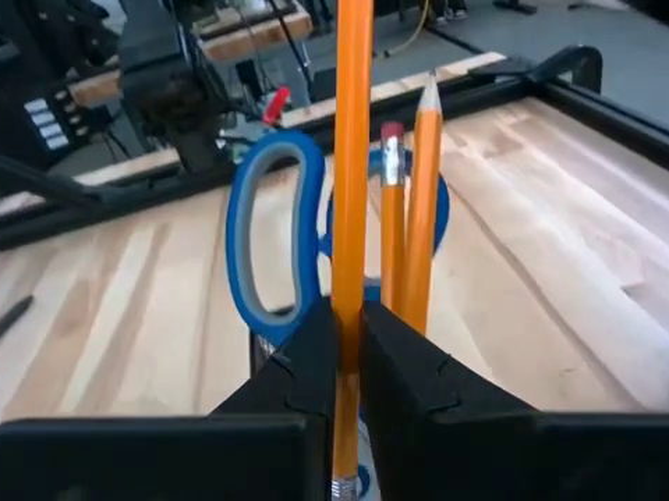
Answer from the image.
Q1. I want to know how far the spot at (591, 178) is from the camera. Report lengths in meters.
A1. I'd say 0.350 m.

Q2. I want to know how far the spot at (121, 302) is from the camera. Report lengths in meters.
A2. I'd say 0.365 m.

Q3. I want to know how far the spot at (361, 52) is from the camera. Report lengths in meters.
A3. I'd say 0.094 m.

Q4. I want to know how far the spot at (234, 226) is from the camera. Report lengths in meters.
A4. I'd say 0.152 m.

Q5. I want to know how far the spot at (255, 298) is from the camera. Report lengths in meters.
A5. I'd say 0.152 m.

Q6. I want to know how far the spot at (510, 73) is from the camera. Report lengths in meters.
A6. I'd say 0.504 m.

